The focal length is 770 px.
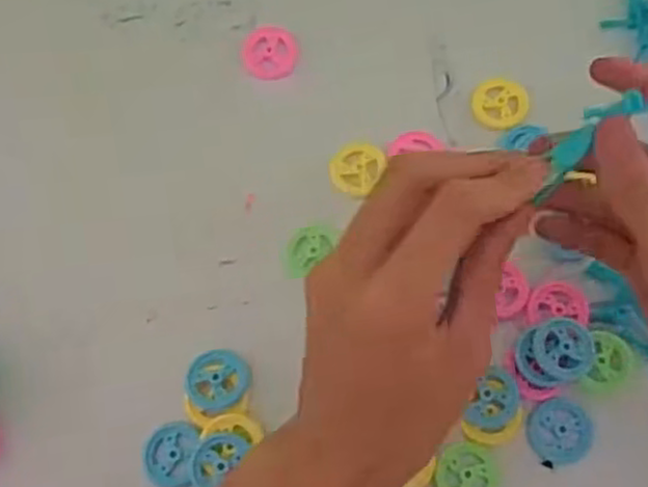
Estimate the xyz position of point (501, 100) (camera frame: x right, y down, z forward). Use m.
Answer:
(0.094, -0.076, 0.405)

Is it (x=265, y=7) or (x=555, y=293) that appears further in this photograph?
(x=265, y=7)

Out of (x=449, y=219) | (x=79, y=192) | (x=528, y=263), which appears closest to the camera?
(x=449, y=219)

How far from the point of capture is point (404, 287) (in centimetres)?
23.4

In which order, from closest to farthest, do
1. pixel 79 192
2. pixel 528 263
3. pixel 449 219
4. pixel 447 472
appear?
1. pixel 449 219
2. pixel 447 472
3. pixel 528 263
4. pixel 79 192

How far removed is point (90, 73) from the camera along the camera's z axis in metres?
0.430

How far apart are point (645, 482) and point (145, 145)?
0.309 meters

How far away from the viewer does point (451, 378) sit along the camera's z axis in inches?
10.30

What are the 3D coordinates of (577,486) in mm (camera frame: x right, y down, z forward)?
(117, 112, 345)

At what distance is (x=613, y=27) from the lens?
0.415m

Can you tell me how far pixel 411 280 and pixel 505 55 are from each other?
0.242 meters

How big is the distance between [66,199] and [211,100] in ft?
0.315

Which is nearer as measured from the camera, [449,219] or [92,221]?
[449,219]

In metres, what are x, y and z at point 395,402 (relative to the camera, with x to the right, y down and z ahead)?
(0.023, 0.051, 0.242)

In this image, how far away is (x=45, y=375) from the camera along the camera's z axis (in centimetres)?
41.3

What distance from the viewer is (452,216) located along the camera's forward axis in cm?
23.9

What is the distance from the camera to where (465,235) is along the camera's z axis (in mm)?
238

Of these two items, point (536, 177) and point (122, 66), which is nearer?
point (536, 177)

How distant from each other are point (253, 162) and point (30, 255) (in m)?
0.131

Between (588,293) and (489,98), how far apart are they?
11.5 centimetres

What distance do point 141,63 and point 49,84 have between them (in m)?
0.050

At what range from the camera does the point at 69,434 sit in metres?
0.410

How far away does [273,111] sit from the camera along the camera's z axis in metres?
0.444
